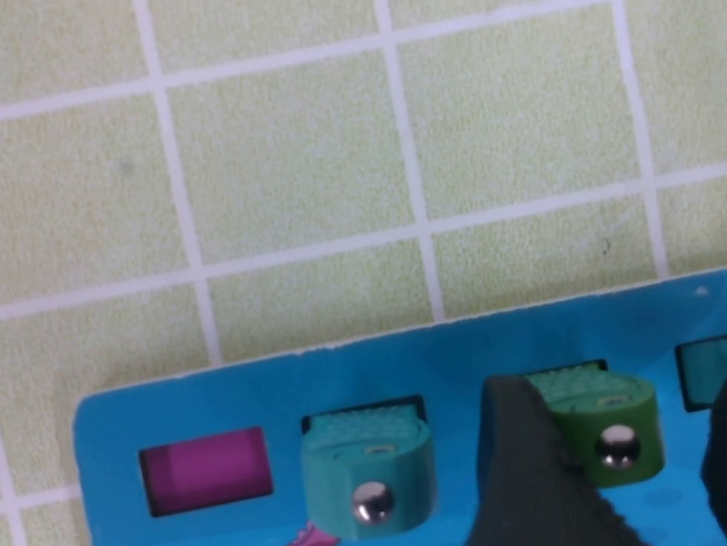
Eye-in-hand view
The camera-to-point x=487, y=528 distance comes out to 0.07 metres.
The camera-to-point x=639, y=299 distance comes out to 0.14 metres.
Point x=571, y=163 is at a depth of 0.15 metres.
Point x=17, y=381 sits 0.15 metres from the camera.
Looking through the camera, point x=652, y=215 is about 0.15 metres away.
